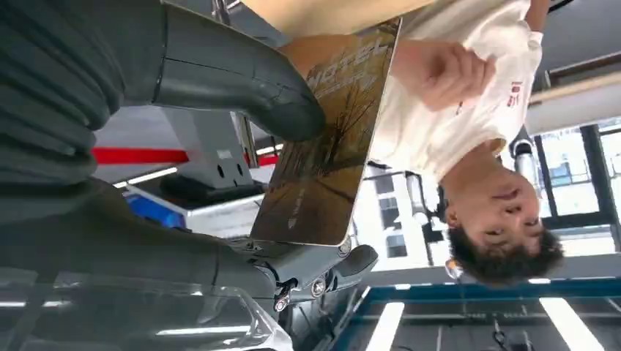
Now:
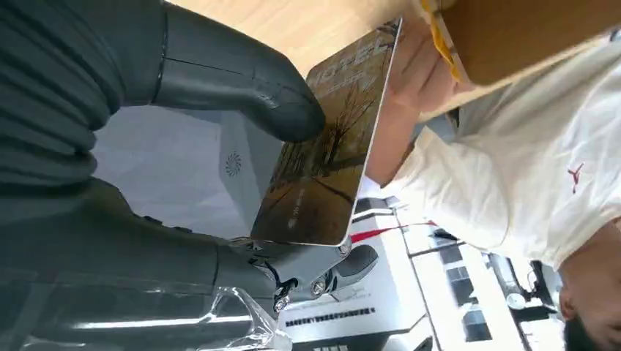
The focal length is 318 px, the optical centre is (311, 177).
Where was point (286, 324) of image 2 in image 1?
hidden
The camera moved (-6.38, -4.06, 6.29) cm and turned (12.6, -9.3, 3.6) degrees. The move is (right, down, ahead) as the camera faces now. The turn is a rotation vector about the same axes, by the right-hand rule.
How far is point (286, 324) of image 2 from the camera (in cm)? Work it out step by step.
Same point in image 1: hidden, so can't triangulate
Estimated depth ≈ 564.5 cm
